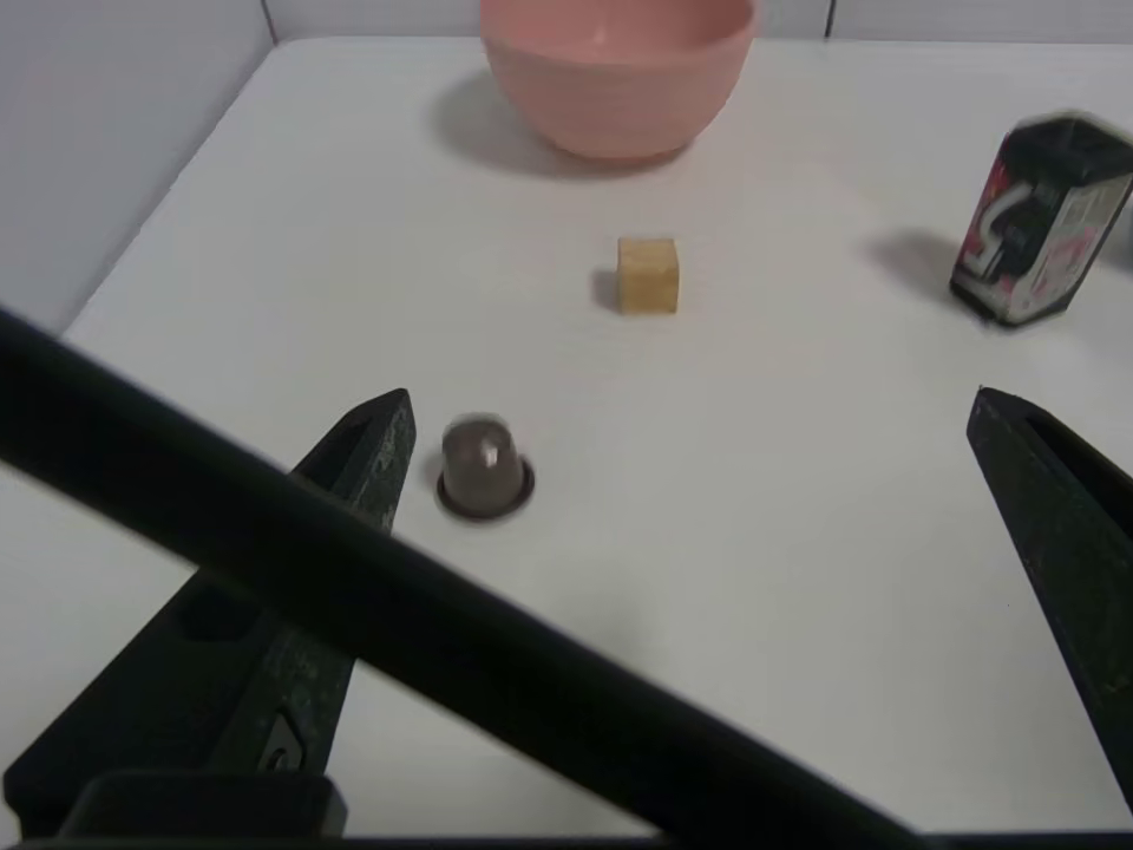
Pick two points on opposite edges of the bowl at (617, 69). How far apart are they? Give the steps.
Actual size ≈ 12.1 cm
Opposite edges: (497, 80), (735, 80)
Size in the image = 735 - 497 = 238 px
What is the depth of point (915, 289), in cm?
35.3
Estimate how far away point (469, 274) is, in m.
0.361
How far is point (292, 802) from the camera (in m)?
0.057
